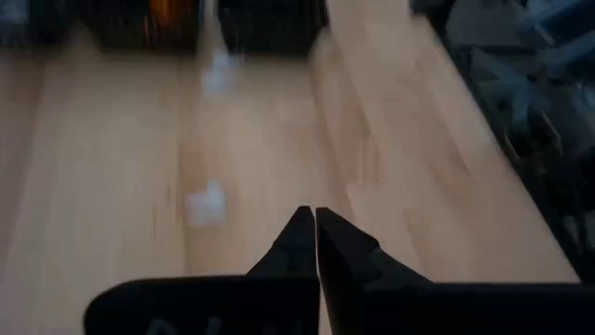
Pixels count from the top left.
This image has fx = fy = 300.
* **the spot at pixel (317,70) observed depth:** 33 cm
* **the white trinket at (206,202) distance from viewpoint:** 24 cm
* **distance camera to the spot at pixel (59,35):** 28 cm
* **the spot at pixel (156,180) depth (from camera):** 24 cm
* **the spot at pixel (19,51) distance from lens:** 27 cm
